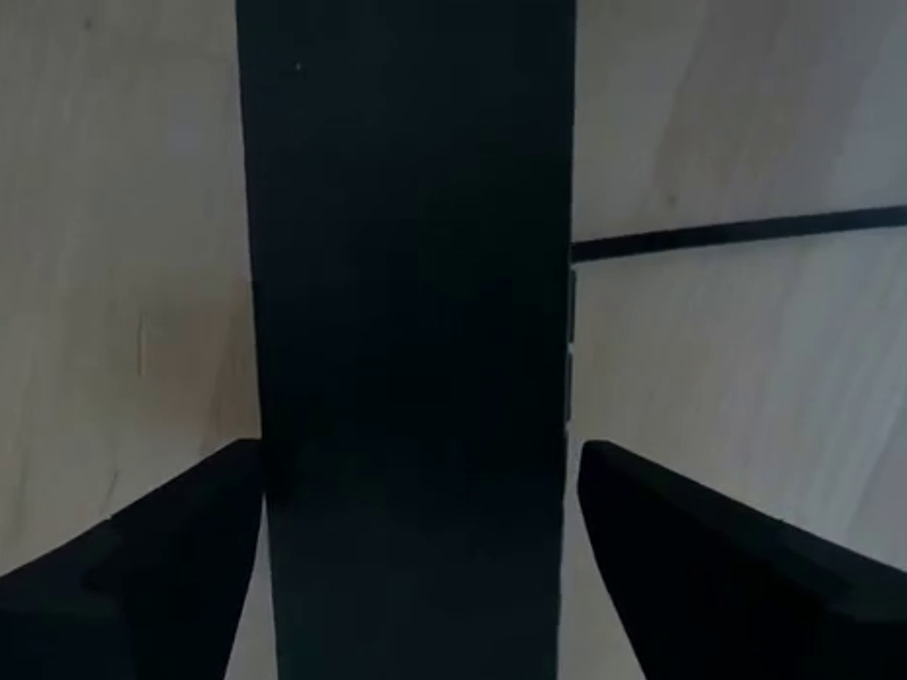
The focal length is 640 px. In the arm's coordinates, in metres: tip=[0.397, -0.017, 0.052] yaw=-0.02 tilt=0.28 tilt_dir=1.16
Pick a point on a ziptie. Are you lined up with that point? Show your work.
Ziptie: at (765, 223)
Going straight down, the gripper lands at: (425, 462)
Offset right in the picture ≈ 0.093 m
Offset up in the picture ≈ 0.046 m
Picture right, in the arm's axes = (cos(yaw), sin(yaw)) = (cos(-0.02), sin(-0.02)) = (1.000, -0.020)
Picture up, in the arm's axes = (-sin(yaw), cos(yaw)) = (0.020, 1.000)
Move = offset right * picture right + offset up * picture up = 0.093 * (1.000, -0.020) + 0.046 * (0.020, 1.000) = (0.094, 0.044) m
New position = tip + move = (0.397, -0.017) + (0.094, 0.044) = (0.491, 0.027) m
Distance to move = sqrt(0.094^2 + 0.044^2) = 0.104 m
Lined up (within 0.02 m)? 0.104 >= 0.02, so no
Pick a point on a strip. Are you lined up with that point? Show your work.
Strip: at (403, 294)
Going straight down, the gripper lands at: (425, 462)
Offset right in the picture ≈ -0.005 m
Offset up in the picture ≈ 0.029 m
Picture right, in the arm's axes = (cos(yaw), sin(yaw)) = (cos(-0.02), sin(-0.02)) = (1.000, -0.020)
Picture up, in the arm's axes = (-sin(yaw), cos(yaw)) = (0.020, 1.000)
Move = offset right * picture right + offset up * picture up = -0.005 * (1.000, -0.020) + 0.029 * (0.020, 1.000) = (-0.004, 0.029) m
New position = tip + move = (0.397, -0.017) + (-0.004, 0.029) = (0.393, 0.012) m
Distance to move = sqrt((-0.004)^2 + 0.029^2) = 0.029 m
Lined up (within 0.02 m)? 0.029 >= 0.02, so no
